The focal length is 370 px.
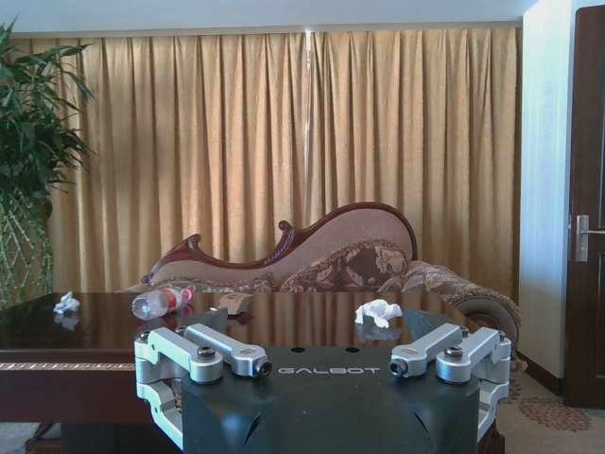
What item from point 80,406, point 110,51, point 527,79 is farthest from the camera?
point 110,51

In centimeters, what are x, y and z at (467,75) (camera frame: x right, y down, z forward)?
(126.8, -115.9, 276.7)

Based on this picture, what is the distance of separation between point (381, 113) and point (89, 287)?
8.620ft

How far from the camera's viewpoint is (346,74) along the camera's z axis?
9.144 ft

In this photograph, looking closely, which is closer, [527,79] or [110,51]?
[527,79]

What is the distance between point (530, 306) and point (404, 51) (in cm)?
199.9

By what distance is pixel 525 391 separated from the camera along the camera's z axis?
2.059m

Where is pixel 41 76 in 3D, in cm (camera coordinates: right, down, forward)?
(-154.1, -91.4, 219.0)

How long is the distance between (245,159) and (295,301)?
201.9cm

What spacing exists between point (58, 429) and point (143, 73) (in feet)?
7.879

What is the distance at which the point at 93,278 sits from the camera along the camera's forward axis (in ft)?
9.438

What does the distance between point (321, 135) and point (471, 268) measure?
5.010 feet

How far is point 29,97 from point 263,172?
1.533 metres

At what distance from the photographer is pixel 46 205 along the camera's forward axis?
2363mm

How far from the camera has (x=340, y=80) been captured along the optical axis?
278.2 centimetres

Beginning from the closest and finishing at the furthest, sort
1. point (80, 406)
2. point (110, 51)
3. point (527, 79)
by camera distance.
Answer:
point (80, 406) → point (527, 79) → point (110, 51)

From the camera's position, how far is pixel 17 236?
2.152m

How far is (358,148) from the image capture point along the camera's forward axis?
2828 millimetres

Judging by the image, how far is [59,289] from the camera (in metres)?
2.885

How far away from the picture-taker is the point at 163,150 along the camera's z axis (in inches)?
111.45

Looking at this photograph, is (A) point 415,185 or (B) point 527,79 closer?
(B) point 527,79

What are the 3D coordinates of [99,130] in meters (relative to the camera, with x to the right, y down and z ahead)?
(-1.529, -0.754, 2.821)

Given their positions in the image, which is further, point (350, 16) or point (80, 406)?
point (350, 16)
